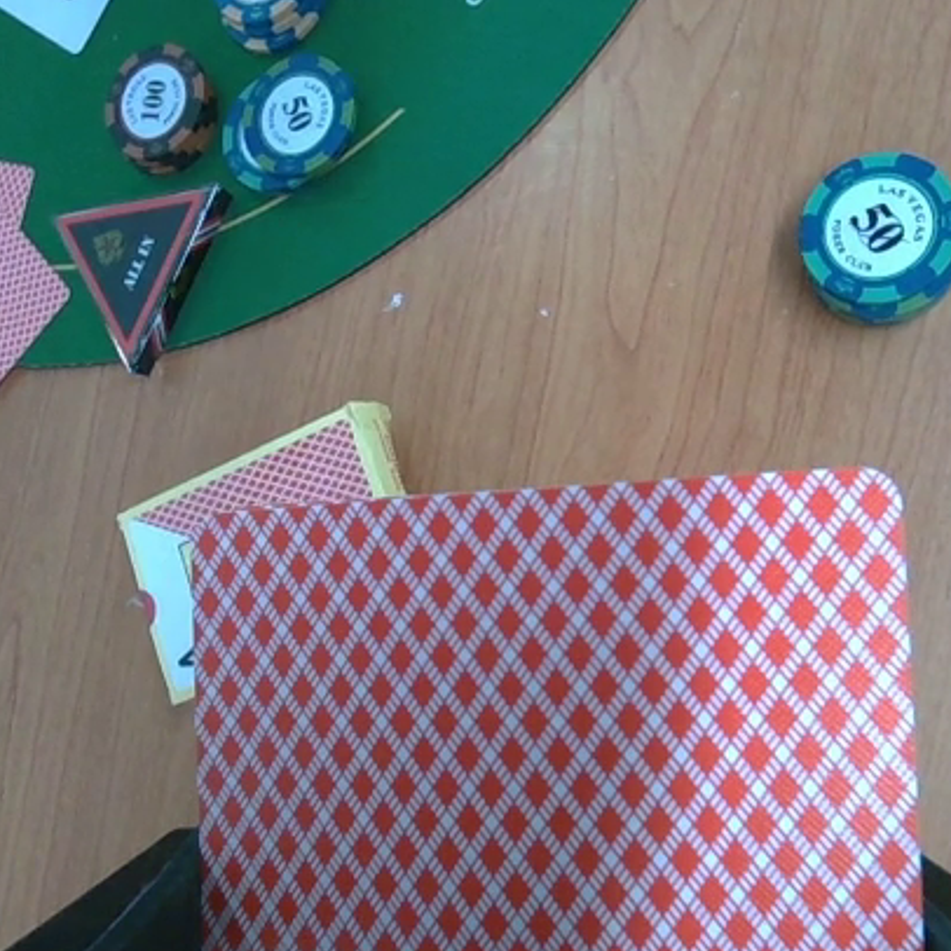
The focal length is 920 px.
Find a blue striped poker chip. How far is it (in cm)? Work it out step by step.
Position in the image: (881, 233)
Edge pixels: (847, 162), (922, 313)
Apparent size = sqrt((922 - 847)^2 + (313 - 162)^2) = 169 px
True size ≈ 4.4 cm
Depth = focal length * true size / apparent size = 920 * 4.4 / 169 = 24.0 cm
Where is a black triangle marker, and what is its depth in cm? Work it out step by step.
Position in the image: (137, 251)
Edge pixels: (141, 199), (167, 335)
Apparent size = sqrt((167 - 141)^2 + (335 - 199)^2) = 138 px
True size ≈ 4.6 cm
Depth = focal length * true size / apparent size = 920 * 4.6 / 138 = 30.7 cm
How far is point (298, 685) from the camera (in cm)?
8.2
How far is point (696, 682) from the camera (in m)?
0.07
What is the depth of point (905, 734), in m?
0.07
